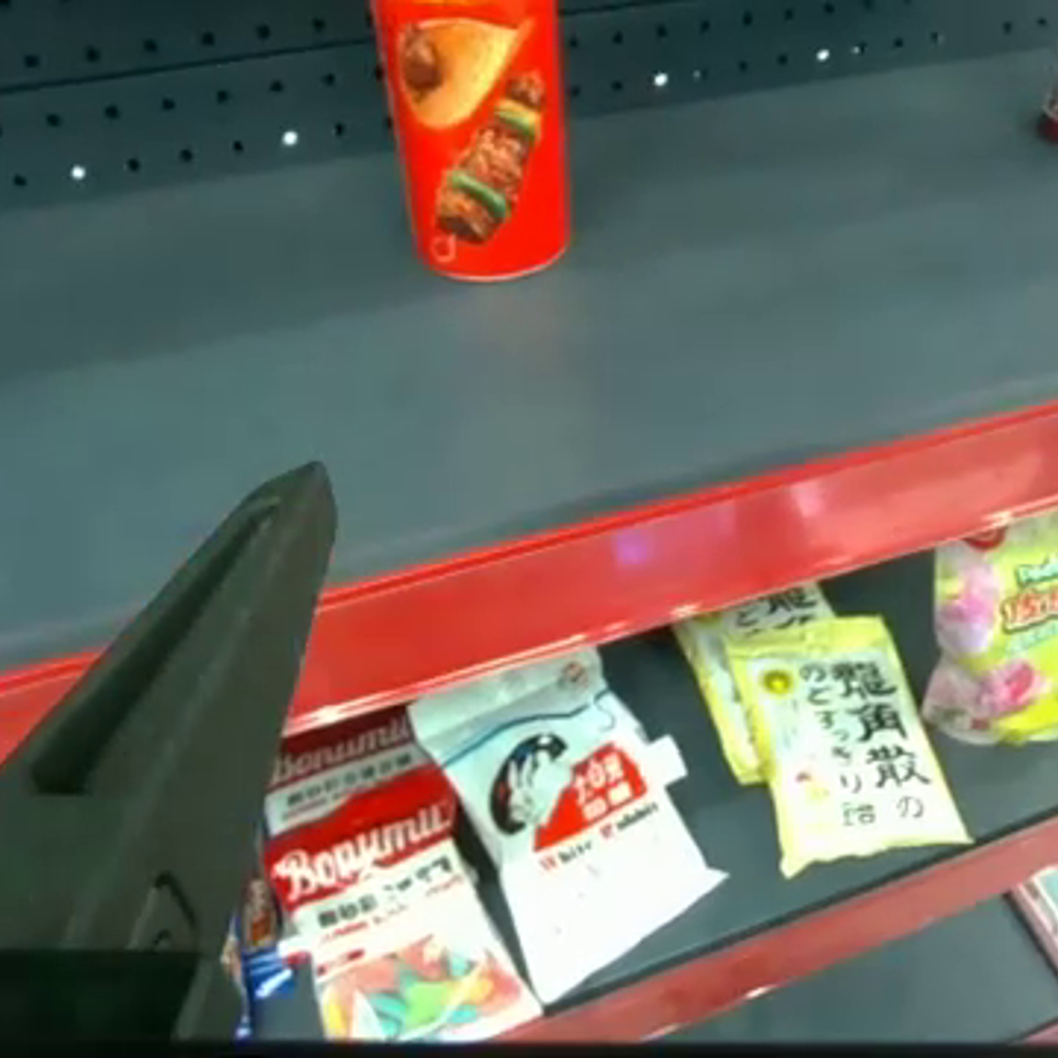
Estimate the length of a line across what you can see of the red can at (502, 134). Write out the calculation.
Physical size ≈ 6.4 cm
Endpoints: (398, 142), (562, 131)
Size in the image = √((562 − 398)² + (142 − 131)²) = 164 px
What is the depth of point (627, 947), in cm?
61.4
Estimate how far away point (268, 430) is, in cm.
33.8
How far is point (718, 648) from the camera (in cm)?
75.3
